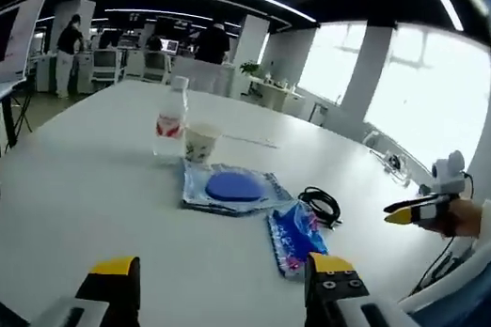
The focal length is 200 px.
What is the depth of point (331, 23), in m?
2.929
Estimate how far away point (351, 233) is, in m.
0.362
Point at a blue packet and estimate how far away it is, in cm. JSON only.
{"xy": [293, 225], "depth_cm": 31.1}
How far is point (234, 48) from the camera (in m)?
5.064
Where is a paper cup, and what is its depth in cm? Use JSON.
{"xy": [200, 135], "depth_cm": 36.7}
